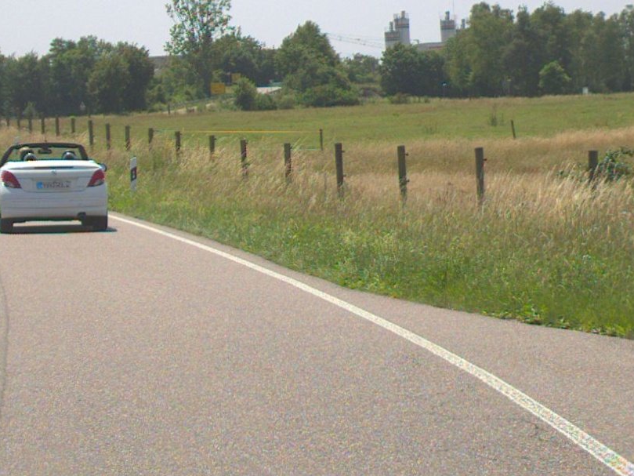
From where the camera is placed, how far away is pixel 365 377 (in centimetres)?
1671

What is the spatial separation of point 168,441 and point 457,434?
4.72 ft

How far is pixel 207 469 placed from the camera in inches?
480

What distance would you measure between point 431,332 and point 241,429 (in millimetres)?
6561

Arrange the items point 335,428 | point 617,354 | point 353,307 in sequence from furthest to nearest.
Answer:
point 353,307 → point 617,354 → point 335,428

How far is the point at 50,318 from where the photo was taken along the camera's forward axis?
2210 cm

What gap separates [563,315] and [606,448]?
839 cm

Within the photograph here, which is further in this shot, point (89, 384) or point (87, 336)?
point (87, 336)

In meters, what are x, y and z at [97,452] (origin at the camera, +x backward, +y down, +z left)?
(-13.02, 1.02, 1.06)

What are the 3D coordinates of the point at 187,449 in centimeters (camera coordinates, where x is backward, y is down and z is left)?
(-1296, 101, 62)

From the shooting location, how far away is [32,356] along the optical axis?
18572 mm

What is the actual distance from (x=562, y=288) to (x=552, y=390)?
6.36 metres

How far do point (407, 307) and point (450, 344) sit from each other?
403 centimetres

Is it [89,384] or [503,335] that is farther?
[503,335]

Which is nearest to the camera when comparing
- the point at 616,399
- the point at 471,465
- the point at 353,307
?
the point at 471,465

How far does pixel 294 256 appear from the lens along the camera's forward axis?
3151 centimetres

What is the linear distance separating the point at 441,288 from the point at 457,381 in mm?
8003

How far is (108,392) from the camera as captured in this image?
15860mm

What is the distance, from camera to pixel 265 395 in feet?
51.4

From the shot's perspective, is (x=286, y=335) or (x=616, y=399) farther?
(x=286, y=335)

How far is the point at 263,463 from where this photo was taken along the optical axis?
12.4m

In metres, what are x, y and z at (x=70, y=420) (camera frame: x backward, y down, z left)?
(-14.30, 0.96, 1.31)

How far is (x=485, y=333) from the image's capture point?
2004cm
